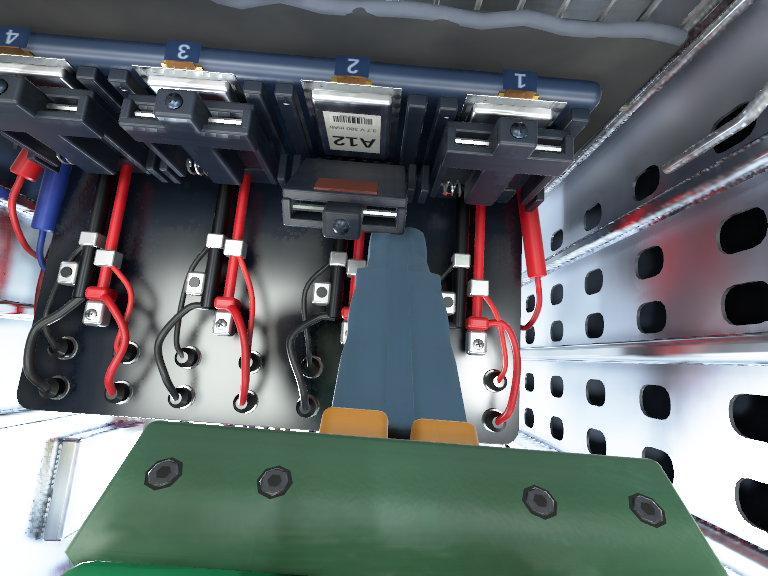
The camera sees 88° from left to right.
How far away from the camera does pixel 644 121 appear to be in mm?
170

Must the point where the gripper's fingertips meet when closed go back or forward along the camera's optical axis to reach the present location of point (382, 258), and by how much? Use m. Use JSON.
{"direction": "back", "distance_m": 0.031}

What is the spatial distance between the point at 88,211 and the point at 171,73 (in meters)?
0.105

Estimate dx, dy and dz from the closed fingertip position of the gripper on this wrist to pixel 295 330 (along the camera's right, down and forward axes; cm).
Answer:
(-4.6, 3.7, 1.5)

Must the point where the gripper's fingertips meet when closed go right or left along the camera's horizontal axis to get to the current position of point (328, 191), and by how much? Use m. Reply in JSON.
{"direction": "left", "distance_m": 0.026}

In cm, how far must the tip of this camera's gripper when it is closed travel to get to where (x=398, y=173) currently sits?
3.3

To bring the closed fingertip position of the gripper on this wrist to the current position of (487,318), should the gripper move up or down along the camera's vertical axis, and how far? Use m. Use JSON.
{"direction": "down", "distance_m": 0.032}

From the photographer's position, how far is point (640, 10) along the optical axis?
0.177m

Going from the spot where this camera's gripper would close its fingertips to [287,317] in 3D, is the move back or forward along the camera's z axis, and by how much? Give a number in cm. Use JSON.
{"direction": "forward", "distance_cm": 3.1}

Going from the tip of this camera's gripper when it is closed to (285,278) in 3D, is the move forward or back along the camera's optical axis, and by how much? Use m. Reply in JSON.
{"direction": "forward", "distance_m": 0.034}

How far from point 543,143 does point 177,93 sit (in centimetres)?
13.3

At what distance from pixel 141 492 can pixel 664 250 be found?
6.90 inches

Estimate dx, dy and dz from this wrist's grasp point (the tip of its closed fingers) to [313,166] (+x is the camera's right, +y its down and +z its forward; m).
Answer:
(-0.036, -0.035, 0.007)

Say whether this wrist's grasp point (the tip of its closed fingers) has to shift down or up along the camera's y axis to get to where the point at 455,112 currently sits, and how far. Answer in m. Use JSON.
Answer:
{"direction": "up", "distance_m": 0.046}

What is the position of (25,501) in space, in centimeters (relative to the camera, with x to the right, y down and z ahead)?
(-20.3, 12.1, 22.6)

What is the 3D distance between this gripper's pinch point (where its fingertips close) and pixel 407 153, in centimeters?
4.2

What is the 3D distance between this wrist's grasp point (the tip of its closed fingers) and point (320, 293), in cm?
4.5

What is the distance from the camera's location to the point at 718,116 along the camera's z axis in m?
0.132

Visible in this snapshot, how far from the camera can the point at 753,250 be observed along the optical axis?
0.379ft

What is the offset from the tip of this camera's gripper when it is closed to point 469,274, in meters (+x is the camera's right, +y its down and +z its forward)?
(0.039, 0.011, 0.037)
